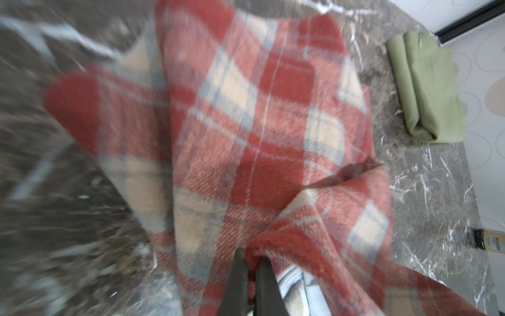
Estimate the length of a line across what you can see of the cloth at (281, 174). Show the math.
Real size ≈ 21.9 cm
Edges: (150, 239), (371, 131)
Size in the image = √((371 − 150)² + (239 − 131)²) = 246 px
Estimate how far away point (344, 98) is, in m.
0.170
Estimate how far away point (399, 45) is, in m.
0.308
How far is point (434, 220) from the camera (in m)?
0.318
